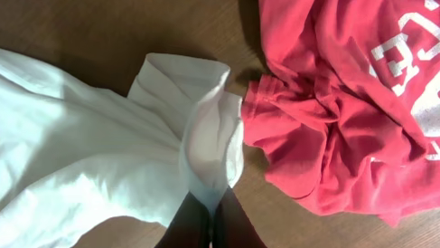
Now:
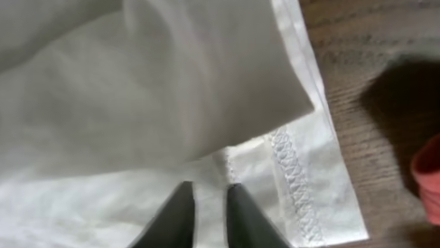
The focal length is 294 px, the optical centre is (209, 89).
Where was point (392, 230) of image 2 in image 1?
[246, 156]
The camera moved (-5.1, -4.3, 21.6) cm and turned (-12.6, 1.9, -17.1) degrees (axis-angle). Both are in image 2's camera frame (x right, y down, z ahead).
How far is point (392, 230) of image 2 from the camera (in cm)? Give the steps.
In image 1: (246, 156)
Lens distortion: small
Corrected for the turn = (246, 156) rotated by (12.6, -1.9, 17.1) degrees = (224, 97)
Disparity in x = 224 - 392 = -168 px
Pixels from centre = 224 - 209 = 15 px
Depth = (focal length · move right - pixels from centre · move ahead) / disparity = (294 · (-5.1) - 15 · 21.6) / (-168) = (-1499.4 - 324) / (-168) = -1823.4 / (-168) = 10.9 cm
